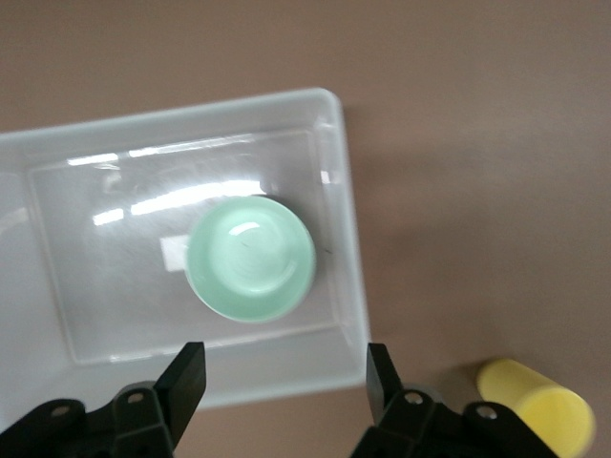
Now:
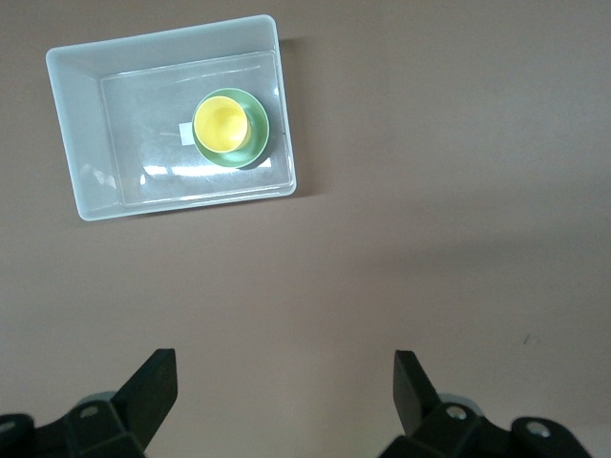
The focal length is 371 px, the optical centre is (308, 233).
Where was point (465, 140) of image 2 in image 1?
[593, 256]
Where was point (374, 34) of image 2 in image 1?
[467, 103]
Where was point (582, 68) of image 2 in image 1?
out of view
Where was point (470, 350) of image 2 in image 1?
out of view
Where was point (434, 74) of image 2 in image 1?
[553, 162]
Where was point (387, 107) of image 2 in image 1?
[483, 210]
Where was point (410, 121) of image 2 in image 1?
[517, 230]
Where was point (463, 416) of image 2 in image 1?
on the gripper
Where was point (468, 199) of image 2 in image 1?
[595, 338]
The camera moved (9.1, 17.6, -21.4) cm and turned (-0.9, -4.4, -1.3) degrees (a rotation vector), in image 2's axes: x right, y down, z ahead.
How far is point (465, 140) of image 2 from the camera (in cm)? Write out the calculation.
Match in image 1: (593, 256)
Lens distortion: small
Corrected for the turn = (593, 256) rotated by (0.9, 4.4, 1.3) degrees = (640, 259)
Shift in x = 640 - 465 = 175 px
Pixels from centre = 640 - 308 = 332 px
Depth = (focal length · move right - pixels from centre · move ahead) / shift = (371 · 9.1 - 332 · (-21.4)) / 175 = (3376.1 - (-7104.8)) / 175 = 10480.9 / 175 = 59.9 cm
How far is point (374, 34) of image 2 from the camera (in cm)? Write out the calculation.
Match in image 1: (467, 103)
Lens distortion: small
Corrected for the turn = (467, 103) rotated by (0.9, 4.4, 1.3) degrees = (506, 96)
Shift in x = 506 - 374 = 132 px
Pixels from centre = 506 - 308 = 198 px
Depth = (focal length · move right - pixels from centre · move ahead) / shift = (371 · 9.1 - 198 · (-21.4)) / 132 = (3376.1 - (-4237.2)) / 132 = 7613.3 / 132 = 57.7 cm
